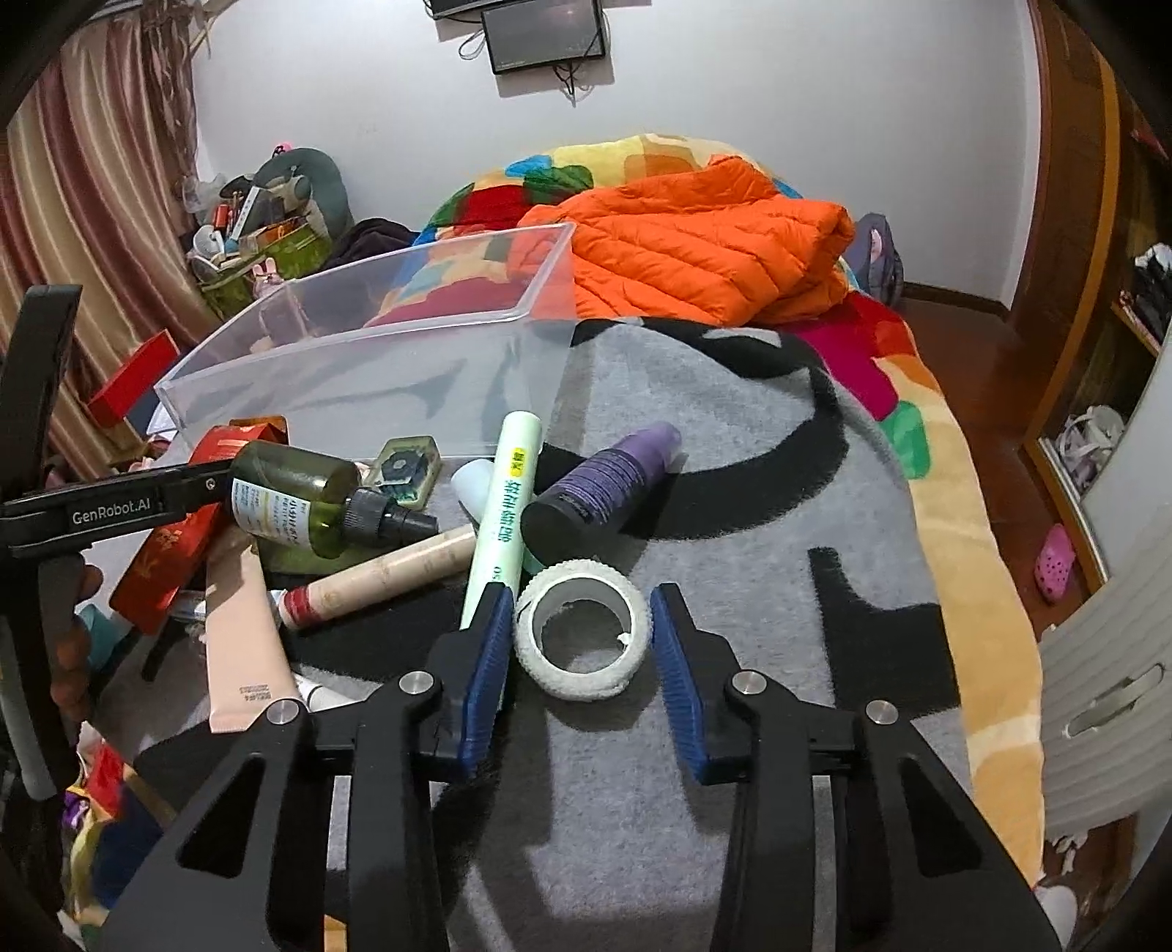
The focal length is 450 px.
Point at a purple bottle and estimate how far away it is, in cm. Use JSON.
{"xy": [601, 491], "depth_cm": 14.3}
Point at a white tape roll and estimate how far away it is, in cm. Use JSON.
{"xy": [583, 636], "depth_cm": 14.0}
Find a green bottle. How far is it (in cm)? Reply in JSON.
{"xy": [316, 502], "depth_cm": 14.8}
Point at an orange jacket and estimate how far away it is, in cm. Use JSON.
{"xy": [696, 242], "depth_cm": 44.4}
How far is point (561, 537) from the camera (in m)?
0.135
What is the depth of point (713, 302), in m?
0.421
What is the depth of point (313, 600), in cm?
14.1
